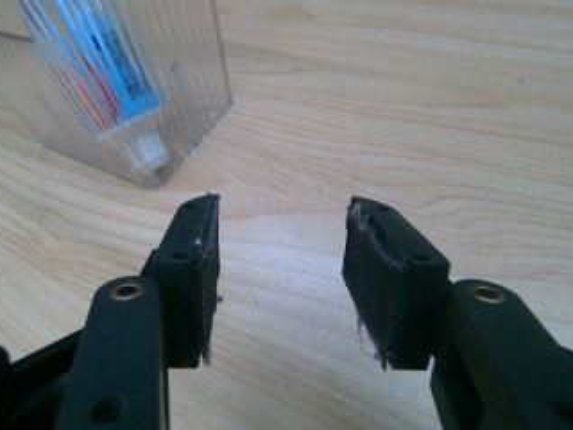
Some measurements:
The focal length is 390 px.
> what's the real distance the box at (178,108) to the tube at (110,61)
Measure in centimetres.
4.6 cm
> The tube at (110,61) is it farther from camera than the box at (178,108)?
no
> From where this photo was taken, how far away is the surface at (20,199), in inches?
8.1 in
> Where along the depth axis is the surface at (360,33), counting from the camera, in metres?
0.264 m
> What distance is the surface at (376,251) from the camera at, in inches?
3.4 in
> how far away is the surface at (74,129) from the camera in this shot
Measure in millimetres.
184 mm
